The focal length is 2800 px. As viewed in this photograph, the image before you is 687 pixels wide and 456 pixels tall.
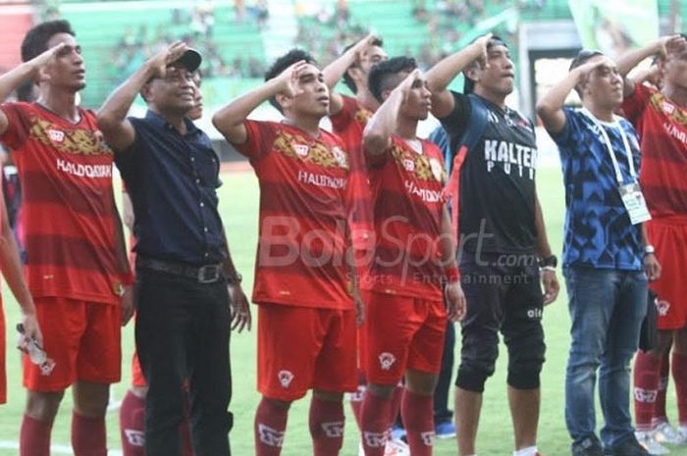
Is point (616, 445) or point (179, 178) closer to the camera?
point (179, 178)

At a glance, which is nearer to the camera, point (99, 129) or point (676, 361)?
point (99, 129)

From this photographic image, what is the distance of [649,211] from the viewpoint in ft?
52.4

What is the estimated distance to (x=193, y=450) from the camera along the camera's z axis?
12172 mm

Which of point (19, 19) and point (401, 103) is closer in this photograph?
point (401, 103)

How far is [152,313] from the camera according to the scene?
11.7m

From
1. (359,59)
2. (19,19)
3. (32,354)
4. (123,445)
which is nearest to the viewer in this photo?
(32,354)

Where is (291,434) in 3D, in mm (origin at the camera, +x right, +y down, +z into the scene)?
(-298, 1199, 16234)

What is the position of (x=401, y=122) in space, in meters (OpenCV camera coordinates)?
(0.29, -0.53, 13.91)

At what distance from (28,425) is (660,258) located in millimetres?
5248

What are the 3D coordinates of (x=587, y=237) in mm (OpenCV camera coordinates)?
(1269, 51, 14586)

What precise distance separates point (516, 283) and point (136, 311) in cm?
284

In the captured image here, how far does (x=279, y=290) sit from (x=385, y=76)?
2.57 metres

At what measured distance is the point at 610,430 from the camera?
1482 cm

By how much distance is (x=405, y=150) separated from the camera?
13.8 metres

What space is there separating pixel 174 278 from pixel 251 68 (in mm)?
66807

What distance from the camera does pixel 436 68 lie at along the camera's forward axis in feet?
45.3

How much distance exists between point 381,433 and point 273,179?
1468mm

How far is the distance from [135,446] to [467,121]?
7.90ft

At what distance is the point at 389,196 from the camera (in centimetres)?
1366

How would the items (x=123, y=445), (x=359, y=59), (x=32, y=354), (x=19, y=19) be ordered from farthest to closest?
(x=19, y=19) → (x=359, y=59) → (x=123, y=445) → (x=32, y=354)

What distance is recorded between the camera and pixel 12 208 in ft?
61.5

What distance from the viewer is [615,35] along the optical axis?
56.1m
